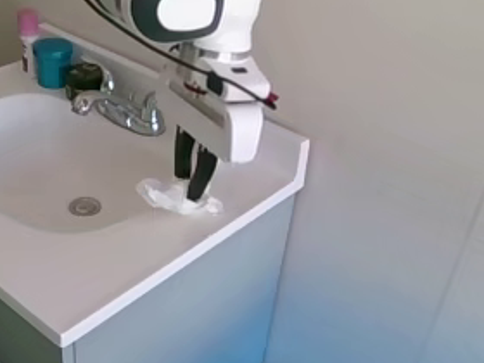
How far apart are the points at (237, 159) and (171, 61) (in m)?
0.182
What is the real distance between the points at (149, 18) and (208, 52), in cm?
10.0
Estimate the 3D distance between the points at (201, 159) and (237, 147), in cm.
8.5
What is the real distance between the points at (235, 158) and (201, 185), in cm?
10.3
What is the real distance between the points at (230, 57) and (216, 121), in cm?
7.8
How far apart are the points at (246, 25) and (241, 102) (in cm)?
9.2
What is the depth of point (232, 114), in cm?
78.9
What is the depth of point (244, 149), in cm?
81.3
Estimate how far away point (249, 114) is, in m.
0.799
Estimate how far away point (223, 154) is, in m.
0.821
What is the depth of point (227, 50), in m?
0.809
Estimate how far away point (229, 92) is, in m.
0.778
